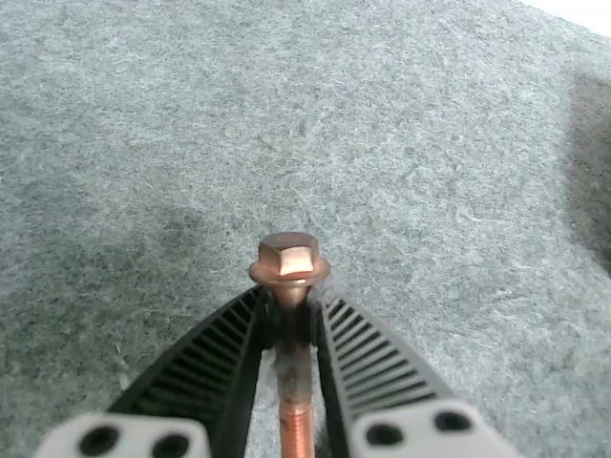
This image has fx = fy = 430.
What depth does the camera see the bolt seen at 288,260 at? Use metres. Reply in plain English.
Estimated at 0.120 metres.

Tell me the distance from the viewpoint to pixel 435,154. Use metres. Reply in plain English.
Depth: 0.256 metres.

How far from the camera would you say pixel 579,96 is? Use metres. Reply in plain English.
Its depth is about 0.310 metres.

Find the depth of pixel 79,93. Use metres. Reply in plain English.
0.232 metres, roughly.

How far does pixel 607,59 lie from the point of view of this shot? Use metres. Reply in plain English.
0.340 metres.

Estimate depth: pixel 184,76. Use metres. Reply in plain English.
0.251 metres from the camera.

